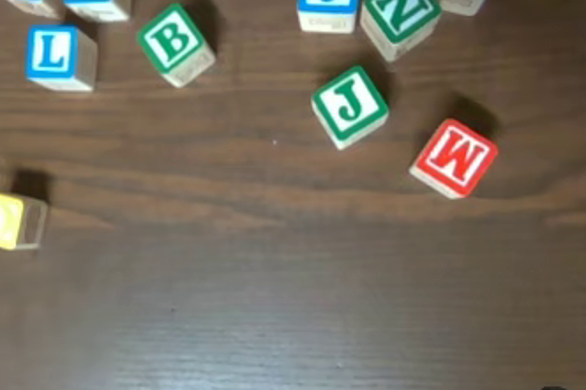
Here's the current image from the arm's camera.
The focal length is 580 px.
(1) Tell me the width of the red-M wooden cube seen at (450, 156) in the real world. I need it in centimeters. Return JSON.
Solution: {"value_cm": 3.1}
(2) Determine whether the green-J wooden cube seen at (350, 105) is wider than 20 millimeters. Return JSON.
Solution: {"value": true}
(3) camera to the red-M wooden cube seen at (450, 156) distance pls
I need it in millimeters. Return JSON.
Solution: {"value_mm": 287}
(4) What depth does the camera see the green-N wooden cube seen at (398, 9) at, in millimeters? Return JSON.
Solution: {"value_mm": 289}
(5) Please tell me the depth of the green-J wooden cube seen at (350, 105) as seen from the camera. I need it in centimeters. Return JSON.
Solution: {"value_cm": 29.6}
